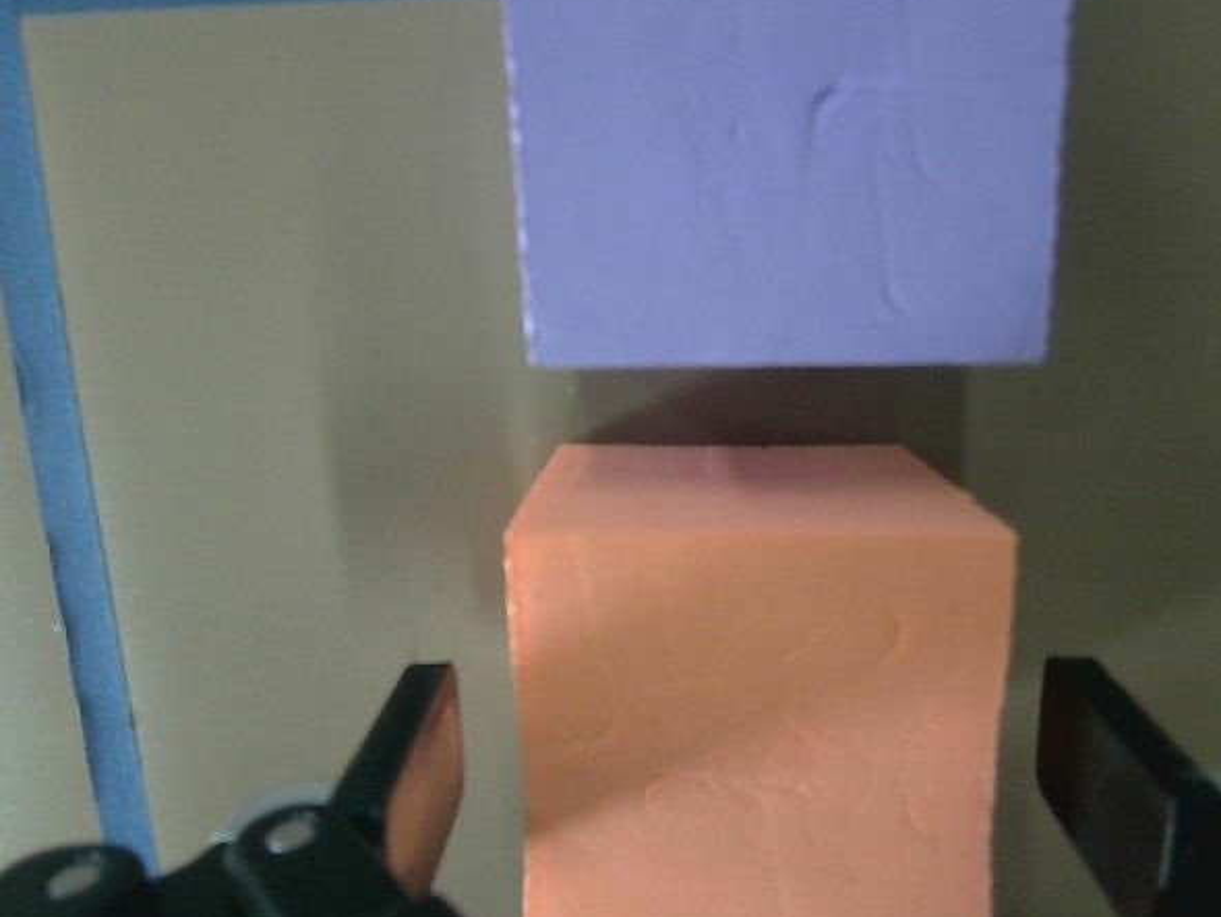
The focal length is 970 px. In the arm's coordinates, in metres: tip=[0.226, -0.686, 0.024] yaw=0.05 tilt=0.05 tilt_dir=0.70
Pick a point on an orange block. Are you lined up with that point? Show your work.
Orange block: pixel (760, 634)
Going straight down, the gripper lands at: (748, 680)
Gap right in the image ≈ -0.002 m
Gap up in the image ≈ 0.022 m
Image right, in the arm's axes = (cos(yaw), sin(yaw)) = (cos(0.05), sin(0.05)) = (0.999, 0.050)
Image up, in the arm's axes = (-sin(yaw), cos(yaw)) = (-0.050, 0.999)
Move = gap right * image right + gap up * image up = -0.002 * (0.999, 0.050) + 0.022 * (-0.050, 0.999) = (-0.003, 0.022) m
Target = tip + move = (0.226, -0.686) + (-0.003, 0.022) = (0.223, -0.664) m
Length of the move = sqrt((-0.003)^2 + 0.022^2) = 0.022 m
Lined up (within 0.02 m)? 0.022 >= 0.02, so no
